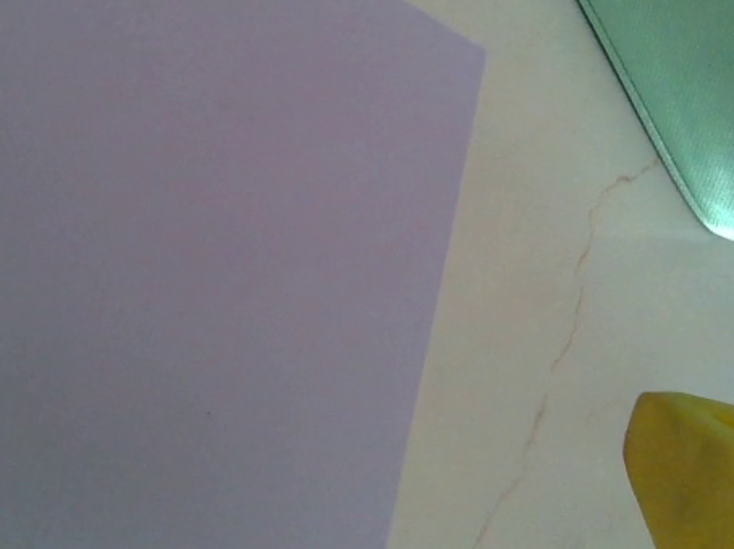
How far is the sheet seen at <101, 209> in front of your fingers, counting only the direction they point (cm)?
5.8 cm

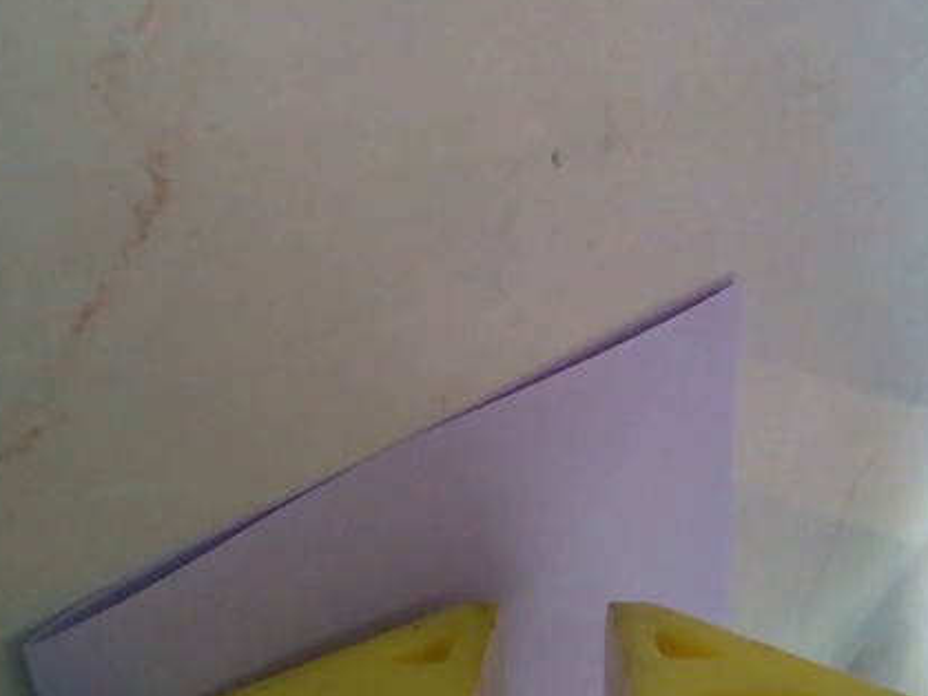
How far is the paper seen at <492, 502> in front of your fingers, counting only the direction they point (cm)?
0.8 cm

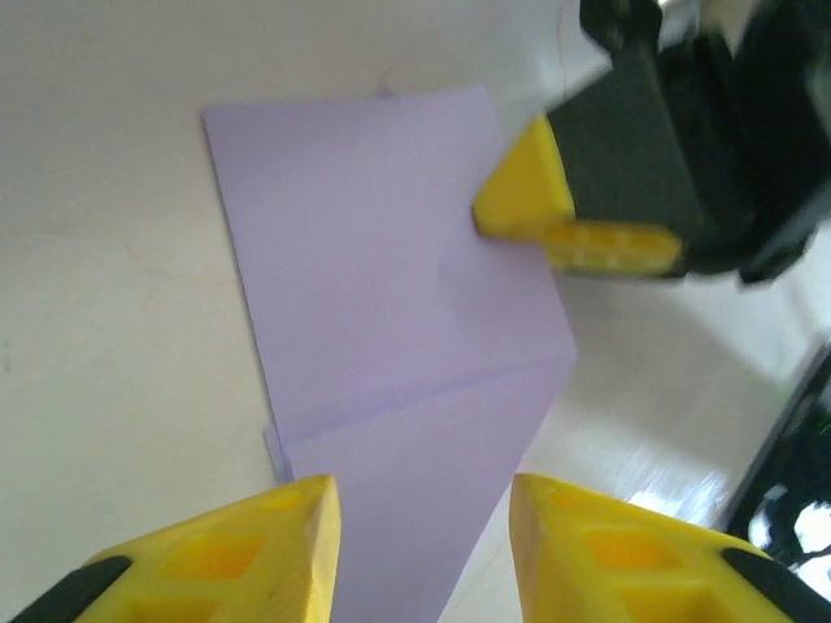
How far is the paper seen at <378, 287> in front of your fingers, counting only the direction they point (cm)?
9.5 cm

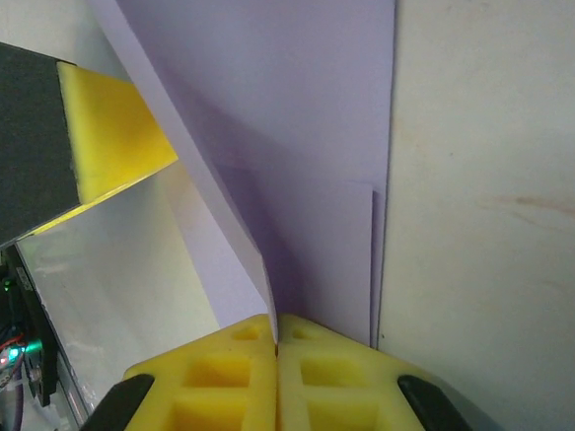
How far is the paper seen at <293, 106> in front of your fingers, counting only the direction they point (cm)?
1.7 cm

